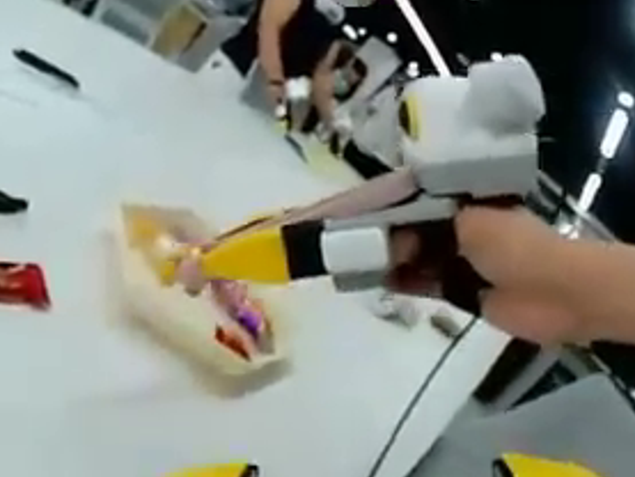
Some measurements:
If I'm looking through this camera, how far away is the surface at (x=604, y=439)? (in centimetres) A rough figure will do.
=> 38 cm or so.
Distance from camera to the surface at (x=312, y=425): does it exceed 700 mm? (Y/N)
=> N
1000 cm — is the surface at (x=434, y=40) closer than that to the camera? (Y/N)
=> Y
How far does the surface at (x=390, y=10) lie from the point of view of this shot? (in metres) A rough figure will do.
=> 4.85 m, roughly.
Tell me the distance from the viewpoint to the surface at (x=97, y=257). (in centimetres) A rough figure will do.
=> I'd estimate 39 cm.
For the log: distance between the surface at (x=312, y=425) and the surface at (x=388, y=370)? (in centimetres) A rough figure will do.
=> They're about 24 cm apart.
